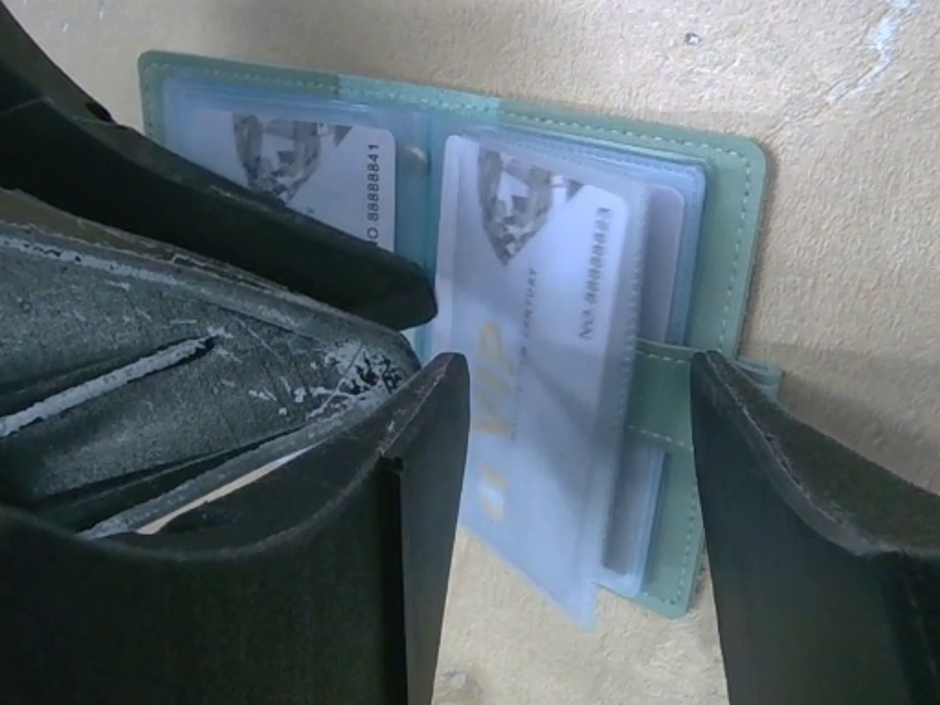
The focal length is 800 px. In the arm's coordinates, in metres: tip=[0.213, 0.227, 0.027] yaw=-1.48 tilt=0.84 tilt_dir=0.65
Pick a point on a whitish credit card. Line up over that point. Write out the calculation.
Whitish credit card: pixel (540, 217)
Going straight down, the gripper lands at: (601, 356)
Error right in the picture ~ -0.014 m
Error up in the picture ~ 0.026 m
Picture right, in the arm's axes = (cos(yaw), sin(yaw)) = (cos(-1.48), sin(-1.48)) = (0.091, -0.996)
Picture up, in the arm's axes = (-sin(yaw), cos(yaw)) = (0.996, 0.091)
Move = error right * picture right + error up * picture up = -0.014 * (0.091, -0.996) + 0.026 * (0.996, 0.091) = (0.025, 0.016) m
Goal = tip + move = (0.213, 0.227) + (0.025, 0.016) = (0.238, 0.243) m
Length of the move = sqrt(0.025**2 + 0.016**2) = 0.030 m
Lined up to begin with (within 0.02 m)? 0.030 >= 0.02, so no
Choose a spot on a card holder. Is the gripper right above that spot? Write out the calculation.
Card holder: pixel (423, 112)
Going straight down, the gripper lands at: (601, 356)
Error right in the picture ~ -0.048 m
Error up in the picture ~ 0.047 m
Picture right, in the arm's axes = (cos(yaw), sin(yaw)) = (cos(-1.48), sin(-1.48)) = (0.091, -0.996)
Picture up, in the arm's axes = (-sin(yaw), cos(yaw)) = (0.996, 0.091)
Move = error right * picture right + error up * picture up = -0.048 * (0.091, -0.996) + 0.047 * (0.996, 0.091) = (0.042, 0.052) m
Goal = tip + move = (0.213, 0.227) + (0.042, 0.052) = (0.255, 0.279) m
Length of the move = sqrt(0.042**2 + 0.052**2) = 0.067 m
Lined up (within 0.02 m)? 0.067 >= 0.02, so no
